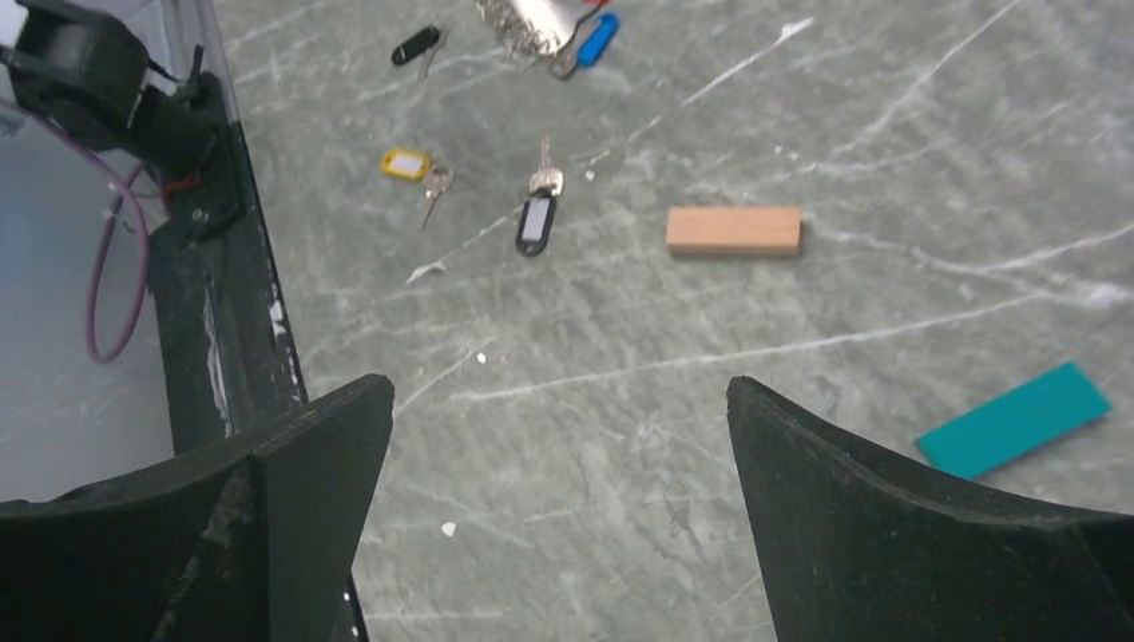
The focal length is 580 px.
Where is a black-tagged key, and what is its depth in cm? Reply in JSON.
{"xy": [427, 36], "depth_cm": 49.6}
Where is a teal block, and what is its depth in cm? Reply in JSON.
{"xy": [1057, 401], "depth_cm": 25.8}
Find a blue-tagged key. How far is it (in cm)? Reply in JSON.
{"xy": [601, 39], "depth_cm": 42.8}
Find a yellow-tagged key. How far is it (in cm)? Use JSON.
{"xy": [407, 163], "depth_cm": 45.2}
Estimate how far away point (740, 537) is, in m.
0.295
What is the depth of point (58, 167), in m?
0.631
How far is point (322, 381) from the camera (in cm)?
41.8
